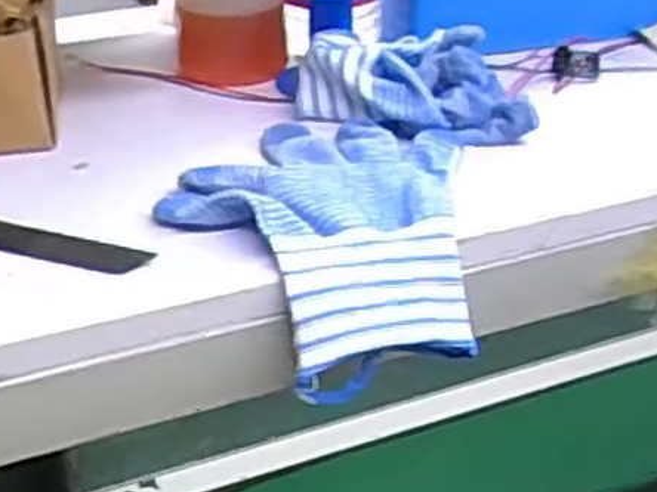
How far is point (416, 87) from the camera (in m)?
0.504
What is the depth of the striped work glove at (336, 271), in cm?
45.7
